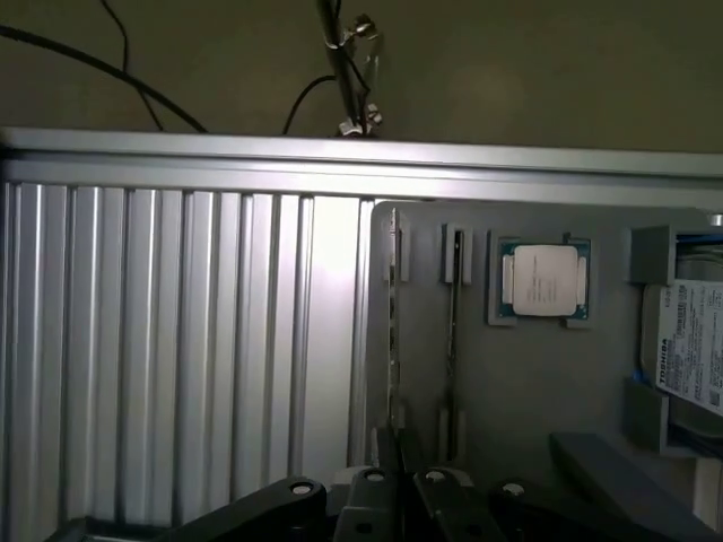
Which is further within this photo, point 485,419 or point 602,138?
point 602,138

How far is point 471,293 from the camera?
0.281 m

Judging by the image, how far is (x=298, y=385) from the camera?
0.297 meters

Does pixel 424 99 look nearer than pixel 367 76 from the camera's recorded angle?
No

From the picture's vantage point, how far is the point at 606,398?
0.910 feet

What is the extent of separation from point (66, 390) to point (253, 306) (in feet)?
0.474

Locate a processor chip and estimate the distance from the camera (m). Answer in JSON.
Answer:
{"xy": [546, 280], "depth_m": 0.264}

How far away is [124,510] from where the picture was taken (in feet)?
0.993

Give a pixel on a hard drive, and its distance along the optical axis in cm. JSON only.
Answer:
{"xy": [693, 363], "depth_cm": 22.3}

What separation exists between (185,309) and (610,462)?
0.891 ft

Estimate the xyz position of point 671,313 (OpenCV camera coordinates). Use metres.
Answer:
(0.170, 0.020, 0.241)

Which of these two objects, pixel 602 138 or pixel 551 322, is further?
pixel 602 138

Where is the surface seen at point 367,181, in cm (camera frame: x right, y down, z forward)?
(0.5, -6.2, 28.8)

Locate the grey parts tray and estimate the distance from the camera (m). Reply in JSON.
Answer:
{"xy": [497, 384], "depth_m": 0.281}

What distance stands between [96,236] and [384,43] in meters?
1.017

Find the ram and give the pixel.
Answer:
[393, 329]

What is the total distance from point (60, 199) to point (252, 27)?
101.8 centimetres

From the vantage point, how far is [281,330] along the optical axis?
0.961ft

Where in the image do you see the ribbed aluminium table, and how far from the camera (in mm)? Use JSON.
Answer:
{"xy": [170, 338], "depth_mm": 297}

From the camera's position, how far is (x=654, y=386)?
25.3cm

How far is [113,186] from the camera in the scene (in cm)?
29.7

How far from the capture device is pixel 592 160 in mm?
279
